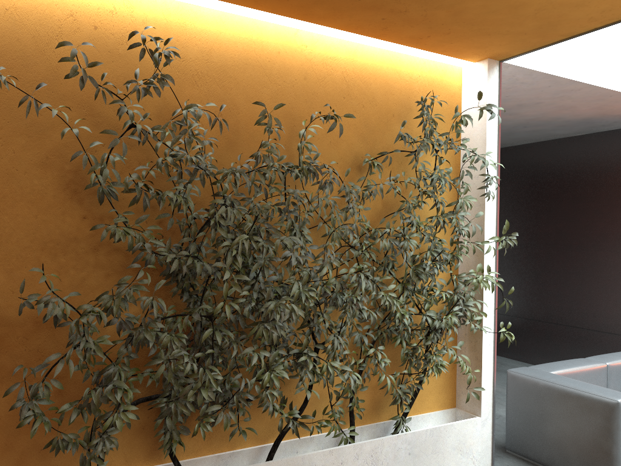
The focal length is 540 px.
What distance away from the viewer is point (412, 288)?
3556mm

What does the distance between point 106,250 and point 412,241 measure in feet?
6.07

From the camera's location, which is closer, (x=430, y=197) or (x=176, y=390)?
(x=176, y=390)

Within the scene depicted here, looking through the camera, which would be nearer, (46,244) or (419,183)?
(46,244)

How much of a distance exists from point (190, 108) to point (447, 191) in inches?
82.2

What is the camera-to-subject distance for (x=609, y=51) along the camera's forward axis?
4.62 metres

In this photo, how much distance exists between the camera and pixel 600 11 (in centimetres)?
306

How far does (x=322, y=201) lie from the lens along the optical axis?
3.51m

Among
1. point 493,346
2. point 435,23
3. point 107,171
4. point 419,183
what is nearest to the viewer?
point 107,171

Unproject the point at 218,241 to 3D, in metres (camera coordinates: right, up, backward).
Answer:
(-0.50, -0.05, -2.90)

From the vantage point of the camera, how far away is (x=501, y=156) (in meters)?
7.76

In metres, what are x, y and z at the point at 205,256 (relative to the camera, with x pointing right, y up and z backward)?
(-0.56, -0.12, -2.86)

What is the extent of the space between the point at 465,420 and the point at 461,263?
1.14 meters

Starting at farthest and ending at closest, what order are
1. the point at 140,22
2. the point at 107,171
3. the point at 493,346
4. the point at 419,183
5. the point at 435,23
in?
the point at 493,346 → the point at 419,183 → the point at 435,23 → the point at 140,22 → the point at 107,171

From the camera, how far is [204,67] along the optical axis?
122 inches

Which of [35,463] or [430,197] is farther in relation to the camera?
[430,197]

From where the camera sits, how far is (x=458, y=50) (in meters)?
3.74

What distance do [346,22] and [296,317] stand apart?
182 centimetres

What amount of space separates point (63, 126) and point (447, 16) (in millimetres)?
2239

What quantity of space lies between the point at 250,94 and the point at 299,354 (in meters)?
1.57

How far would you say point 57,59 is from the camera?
2726 mm

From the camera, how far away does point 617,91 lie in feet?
15.4

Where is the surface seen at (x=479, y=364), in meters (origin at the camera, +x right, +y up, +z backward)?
(1.23, -0.96, -3.91)
